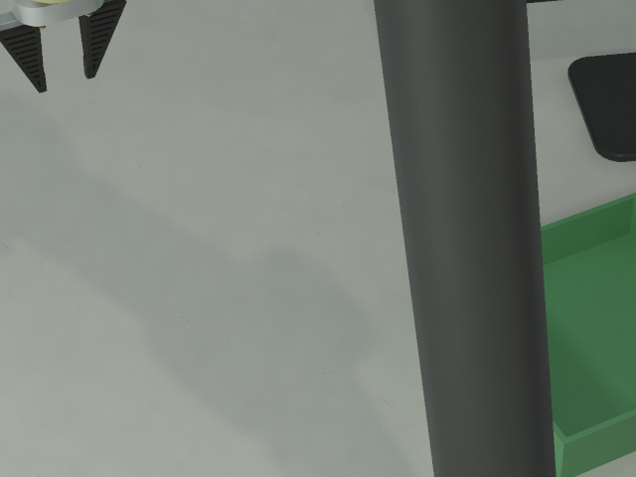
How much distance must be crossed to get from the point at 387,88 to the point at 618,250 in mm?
732

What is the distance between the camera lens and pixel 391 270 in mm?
1466

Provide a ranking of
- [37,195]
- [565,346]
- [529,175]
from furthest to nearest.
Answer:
[37,195] > [565,346] > [529,175]

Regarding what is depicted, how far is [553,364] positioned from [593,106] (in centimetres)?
36.1

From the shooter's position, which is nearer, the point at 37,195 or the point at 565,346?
the point at 565,346

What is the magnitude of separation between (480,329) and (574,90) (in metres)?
0.848

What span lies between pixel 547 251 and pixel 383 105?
290 millimetres

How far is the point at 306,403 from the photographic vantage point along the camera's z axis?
1.348 meters

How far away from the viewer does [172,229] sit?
151.9 centimetres

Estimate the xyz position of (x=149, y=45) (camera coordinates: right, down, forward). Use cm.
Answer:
(-18.7, -21.5, 174.5)

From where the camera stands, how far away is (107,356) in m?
1.398

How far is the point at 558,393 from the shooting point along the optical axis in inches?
52.90

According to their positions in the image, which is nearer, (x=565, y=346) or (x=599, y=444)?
(x=599, y=444)

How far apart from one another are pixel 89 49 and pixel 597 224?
1.804ft

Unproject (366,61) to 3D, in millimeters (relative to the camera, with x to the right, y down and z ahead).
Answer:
(53, -193, 1710)

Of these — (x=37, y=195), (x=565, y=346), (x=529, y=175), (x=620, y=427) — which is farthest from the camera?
(x=37, y=195)

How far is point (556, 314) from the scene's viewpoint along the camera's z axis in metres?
1.413

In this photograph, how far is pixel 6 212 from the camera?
1.546m

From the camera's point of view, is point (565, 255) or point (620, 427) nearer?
point (620, 427)

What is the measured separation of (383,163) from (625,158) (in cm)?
24.2

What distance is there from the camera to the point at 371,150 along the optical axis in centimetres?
159.7

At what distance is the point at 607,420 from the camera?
4.135 ft

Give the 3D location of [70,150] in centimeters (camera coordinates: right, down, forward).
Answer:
(-25.5, -9.0, 161.3)
